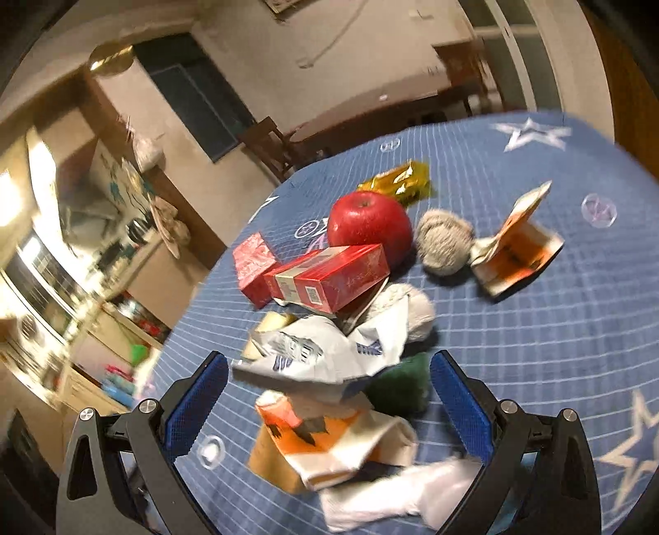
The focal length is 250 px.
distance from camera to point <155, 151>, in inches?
40.2 in
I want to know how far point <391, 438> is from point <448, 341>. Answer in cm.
8.5 cm
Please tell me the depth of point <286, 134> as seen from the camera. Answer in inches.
70.6 in
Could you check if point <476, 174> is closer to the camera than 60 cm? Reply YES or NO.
YES
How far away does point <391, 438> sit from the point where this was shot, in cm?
12.4 cm
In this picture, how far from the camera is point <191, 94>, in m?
1.332 m
